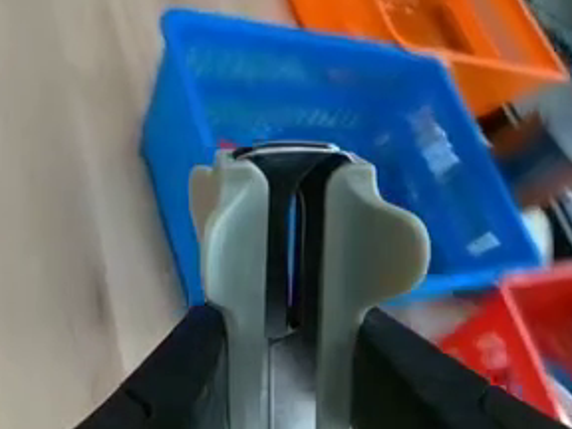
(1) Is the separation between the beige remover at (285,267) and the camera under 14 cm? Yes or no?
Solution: Yes
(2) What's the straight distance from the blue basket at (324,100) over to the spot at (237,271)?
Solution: 211 mm
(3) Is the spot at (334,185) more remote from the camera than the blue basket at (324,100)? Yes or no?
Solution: No
